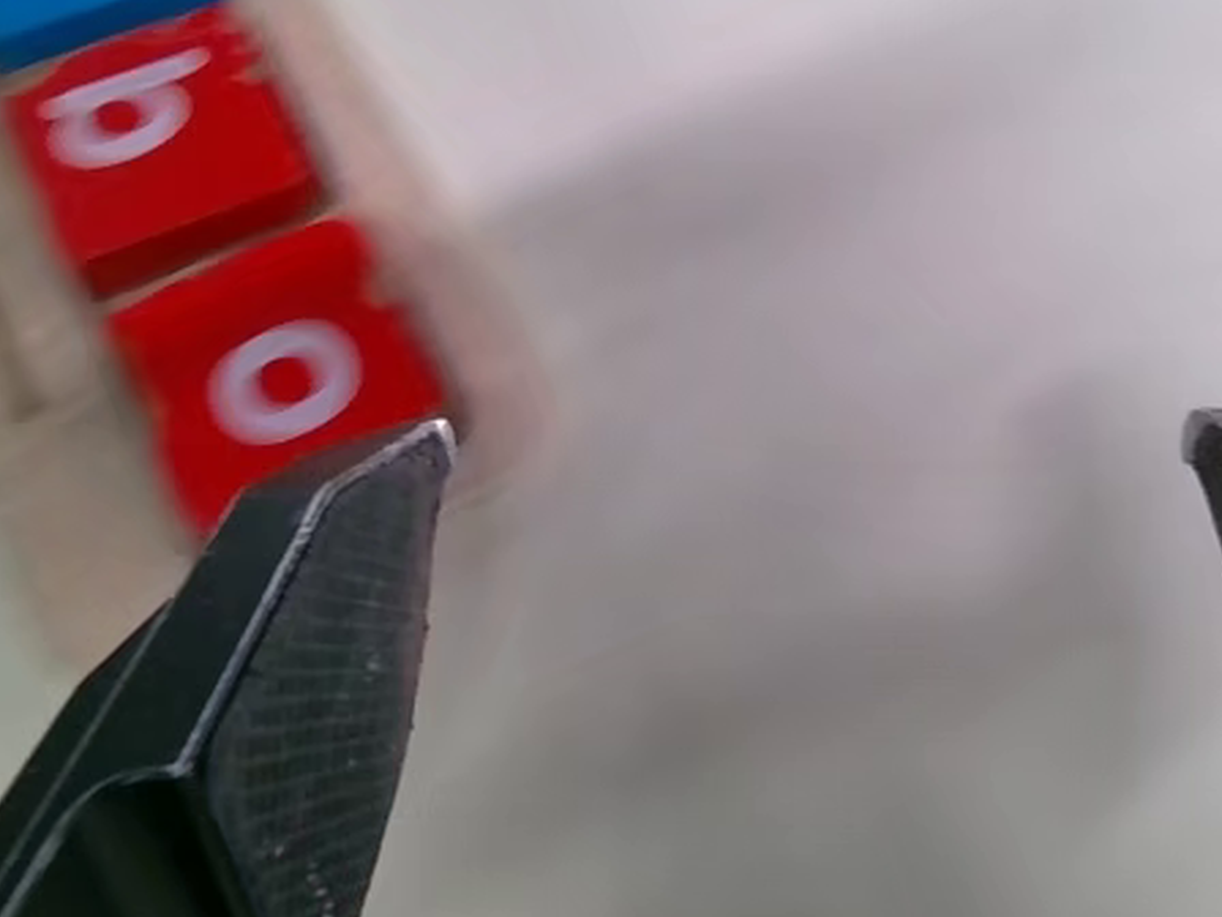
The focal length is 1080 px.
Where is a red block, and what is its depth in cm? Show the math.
Pixel: (162, 154)
Endpoints: (45, 197), (275, 97)
Size in the image = √((275 − 45)² + (197 − 97)²) = 251 px
Actual size ≈ 2.9 cm
Distance from the camera = focal length × actual size / size in the image = 1080 × 2.9 / 251 = 12.5 cm
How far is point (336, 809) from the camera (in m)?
0.072
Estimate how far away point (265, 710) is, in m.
0.063
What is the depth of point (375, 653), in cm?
8.0
